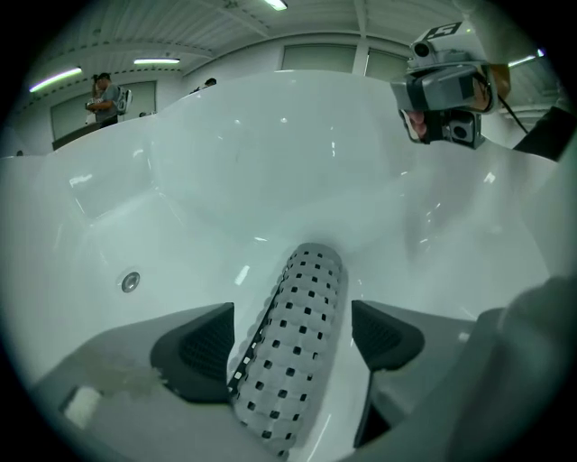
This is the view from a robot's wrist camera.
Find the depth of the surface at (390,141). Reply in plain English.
Roughly 22 centimeters.

